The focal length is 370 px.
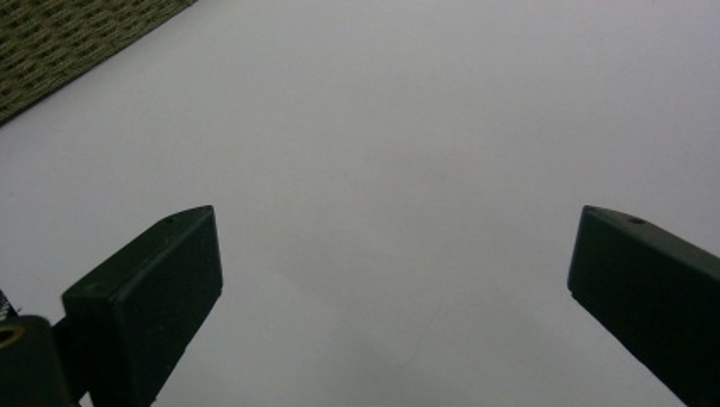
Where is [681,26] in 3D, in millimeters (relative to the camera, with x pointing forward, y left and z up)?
(296, -260, 143)

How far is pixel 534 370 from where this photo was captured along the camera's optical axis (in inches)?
6.79

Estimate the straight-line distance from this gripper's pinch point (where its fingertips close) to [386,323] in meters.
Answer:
0.099

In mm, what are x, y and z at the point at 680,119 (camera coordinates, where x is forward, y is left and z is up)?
(244, -214, 56)

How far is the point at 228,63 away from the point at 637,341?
363 mm

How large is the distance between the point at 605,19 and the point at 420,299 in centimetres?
29.8

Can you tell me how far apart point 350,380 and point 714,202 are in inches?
8.85

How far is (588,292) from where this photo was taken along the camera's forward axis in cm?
9.0

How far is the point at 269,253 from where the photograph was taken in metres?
0.226

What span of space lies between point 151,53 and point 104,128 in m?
0.106

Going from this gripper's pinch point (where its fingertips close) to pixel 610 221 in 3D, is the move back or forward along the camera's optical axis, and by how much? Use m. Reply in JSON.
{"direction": "back", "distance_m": 0.029}

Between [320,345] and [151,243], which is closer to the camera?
[151,243]

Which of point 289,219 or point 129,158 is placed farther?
point 129,158

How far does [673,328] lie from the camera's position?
0.070 meters

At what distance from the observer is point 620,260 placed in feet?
0.264

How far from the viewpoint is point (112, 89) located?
1.141ft

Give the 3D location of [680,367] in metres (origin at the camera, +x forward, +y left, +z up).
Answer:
(0.069, -0.060, -0.031)

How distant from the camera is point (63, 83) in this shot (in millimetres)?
362

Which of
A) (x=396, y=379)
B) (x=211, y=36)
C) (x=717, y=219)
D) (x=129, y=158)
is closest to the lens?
(x=396, y=379)

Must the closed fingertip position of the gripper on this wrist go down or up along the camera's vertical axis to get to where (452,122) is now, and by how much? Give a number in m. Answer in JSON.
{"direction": "up", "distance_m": 0.065}

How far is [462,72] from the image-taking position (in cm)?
29.8

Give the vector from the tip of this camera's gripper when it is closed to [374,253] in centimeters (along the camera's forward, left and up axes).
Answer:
(10.4, 0.0, -2.3)

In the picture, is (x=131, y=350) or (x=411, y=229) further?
(x=411, y=229)

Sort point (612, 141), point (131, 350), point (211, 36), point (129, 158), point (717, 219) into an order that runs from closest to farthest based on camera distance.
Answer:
point (131, 350), point (717, 219), point (612, 141), point (129, 158), point (211, 36)

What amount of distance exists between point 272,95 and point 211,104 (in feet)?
0.176

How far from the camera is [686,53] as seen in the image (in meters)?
0.278

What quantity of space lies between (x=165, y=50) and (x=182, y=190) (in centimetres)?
19.8
